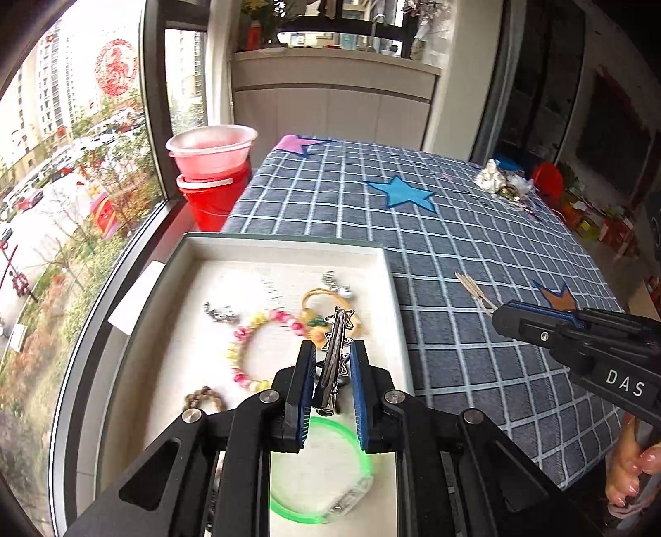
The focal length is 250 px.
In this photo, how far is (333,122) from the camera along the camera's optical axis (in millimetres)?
1236

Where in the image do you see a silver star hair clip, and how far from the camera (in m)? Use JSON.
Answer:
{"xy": [336, 343], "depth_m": 0.132}

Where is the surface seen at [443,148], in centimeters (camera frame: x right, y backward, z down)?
(63.6, -122.8, -77.2)

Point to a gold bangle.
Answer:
[318, 298]

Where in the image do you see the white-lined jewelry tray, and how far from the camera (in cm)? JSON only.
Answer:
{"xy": [383, 289], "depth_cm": 22.8}

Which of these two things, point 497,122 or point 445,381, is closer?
point 445,381

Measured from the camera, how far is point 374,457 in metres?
0.145

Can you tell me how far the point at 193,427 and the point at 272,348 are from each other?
134 mm

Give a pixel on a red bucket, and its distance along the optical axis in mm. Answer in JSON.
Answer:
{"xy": [215, 205], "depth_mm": 954}

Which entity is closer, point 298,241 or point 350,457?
point 350,457

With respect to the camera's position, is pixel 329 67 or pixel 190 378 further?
pixel 329 67

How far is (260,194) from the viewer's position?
35.9cm

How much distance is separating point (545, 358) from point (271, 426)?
0.294 metres

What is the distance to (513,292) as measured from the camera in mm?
269

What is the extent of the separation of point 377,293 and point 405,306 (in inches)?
1.22

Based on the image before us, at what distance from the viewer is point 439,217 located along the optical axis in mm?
364

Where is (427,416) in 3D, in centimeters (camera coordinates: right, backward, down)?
(3.0, -6.9, 4.2)

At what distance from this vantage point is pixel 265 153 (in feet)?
4.495

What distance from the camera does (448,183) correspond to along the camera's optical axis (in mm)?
469

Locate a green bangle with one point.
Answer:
(318, 471)

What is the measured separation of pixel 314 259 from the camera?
0.854ft

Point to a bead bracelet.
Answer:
[256,343]

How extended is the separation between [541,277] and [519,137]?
190.3 centimetres
